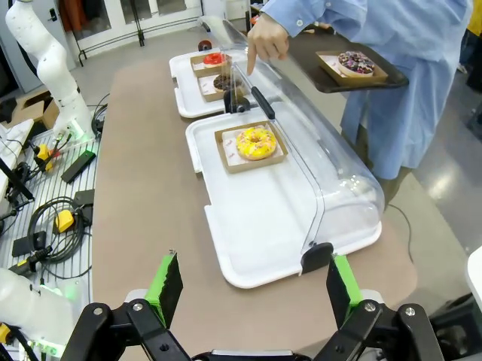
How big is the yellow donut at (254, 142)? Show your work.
Real span: about 9.2 cm
Opposite edges: (236, 144), (276, 144)
Span in the image = 276 - 236 = 40 px
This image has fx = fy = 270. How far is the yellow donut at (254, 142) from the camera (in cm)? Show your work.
Depth = focal length * real span / span in the image = 270 * 9.2 / 40 = 62.1 cm
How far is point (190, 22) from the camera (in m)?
3.719
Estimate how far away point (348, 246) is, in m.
0.455
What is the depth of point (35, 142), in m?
1.023
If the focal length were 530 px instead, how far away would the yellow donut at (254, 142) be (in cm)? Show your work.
Depth = focal length * real span / span in the image = 530 * 9.2 / 40 = 121.9 cm
